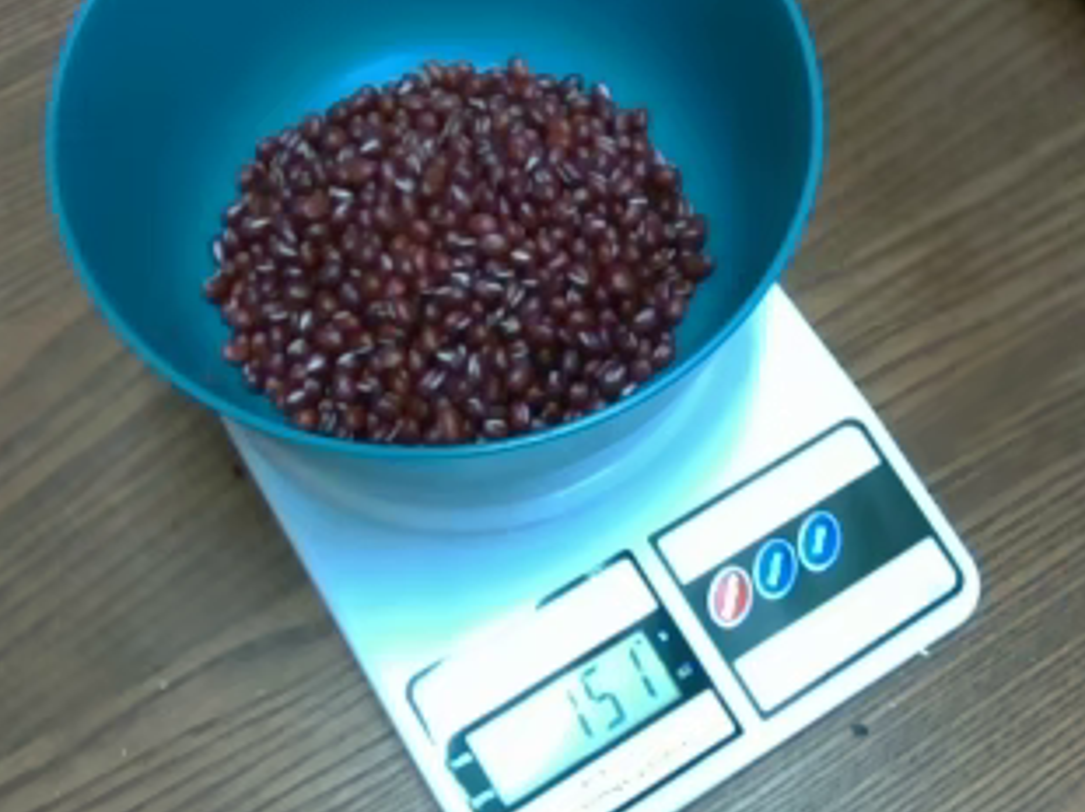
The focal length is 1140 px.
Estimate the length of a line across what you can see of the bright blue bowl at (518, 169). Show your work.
True size ~ 16.2 cm
Edge pixels: (50, 169), (817, 169)
Apparent size = 817 - 50 = 767 px
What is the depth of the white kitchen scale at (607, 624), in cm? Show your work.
True size ~ 15.0 cm
Edge pixels: (369, 674), (851, 388)
Apparent size = sqrt((851 - 369)**2 + (674 - 388)**2) = 560 px
Depth = focal length * true size / apparent size = 1140 * 15.0 / 560 = 30.5 cm
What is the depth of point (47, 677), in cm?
30.3
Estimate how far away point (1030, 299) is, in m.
0.351
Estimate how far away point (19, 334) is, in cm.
33.7
